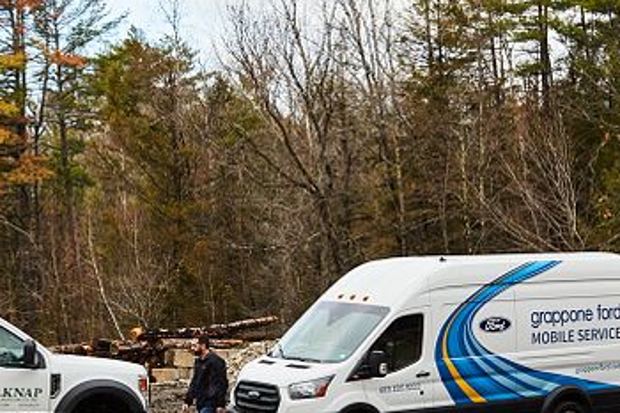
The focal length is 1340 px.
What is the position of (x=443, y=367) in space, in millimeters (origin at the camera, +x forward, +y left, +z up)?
(18782, -1826, -2215)

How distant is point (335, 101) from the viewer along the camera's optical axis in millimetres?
45040

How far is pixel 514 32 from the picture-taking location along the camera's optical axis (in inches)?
2081

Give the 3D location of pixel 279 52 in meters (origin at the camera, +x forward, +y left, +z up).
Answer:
(44.99, 1.04, 5.16)

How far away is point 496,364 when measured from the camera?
1928 centimetres

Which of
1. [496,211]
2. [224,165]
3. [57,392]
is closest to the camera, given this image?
[57,392]

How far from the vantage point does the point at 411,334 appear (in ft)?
61.2

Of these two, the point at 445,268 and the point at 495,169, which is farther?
the point at 495,169

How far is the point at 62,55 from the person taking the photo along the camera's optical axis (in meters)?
49.2

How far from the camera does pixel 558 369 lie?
65.0 feet

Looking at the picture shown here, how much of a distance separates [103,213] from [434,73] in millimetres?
14808

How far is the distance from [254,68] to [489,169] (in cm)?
888

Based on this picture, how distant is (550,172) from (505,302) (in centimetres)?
2333

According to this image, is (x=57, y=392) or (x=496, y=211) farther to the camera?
(x=496, y=211)

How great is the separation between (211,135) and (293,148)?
572cm

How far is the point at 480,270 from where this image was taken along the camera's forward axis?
19.3 meters

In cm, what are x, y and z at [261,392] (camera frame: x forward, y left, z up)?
(1851, 67, -255)

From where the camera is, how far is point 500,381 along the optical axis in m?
19.4

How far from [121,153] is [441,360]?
116ft

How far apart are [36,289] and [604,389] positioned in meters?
35.8

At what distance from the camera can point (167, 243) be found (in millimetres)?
50266

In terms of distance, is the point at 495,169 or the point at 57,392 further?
the point at 495,169

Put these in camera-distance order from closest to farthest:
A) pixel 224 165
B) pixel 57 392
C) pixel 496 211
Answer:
pixel 57 392 → pixel 496 211 → pixel 224 165
